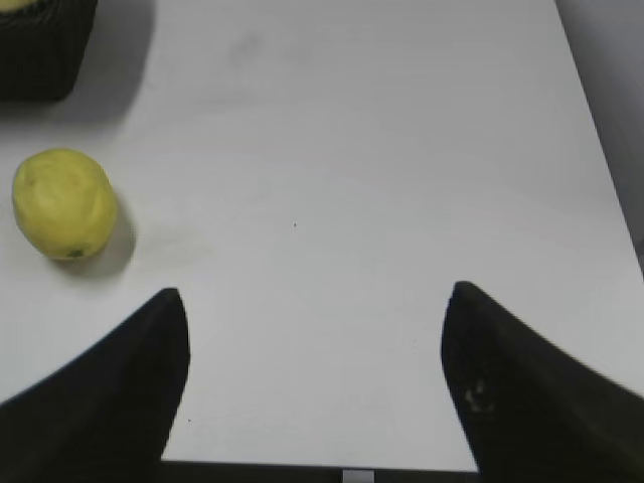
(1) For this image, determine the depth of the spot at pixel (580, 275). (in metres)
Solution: approx. 0.369 m
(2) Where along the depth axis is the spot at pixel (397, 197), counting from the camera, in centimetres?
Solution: approx. 40.0 cm
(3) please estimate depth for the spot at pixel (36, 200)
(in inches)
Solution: approx. 12.5 in
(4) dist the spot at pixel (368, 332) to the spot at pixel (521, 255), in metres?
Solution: approx. 0.135 m
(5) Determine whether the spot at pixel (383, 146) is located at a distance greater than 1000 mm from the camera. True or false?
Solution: false
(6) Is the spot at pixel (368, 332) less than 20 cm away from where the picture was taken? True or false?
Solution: false
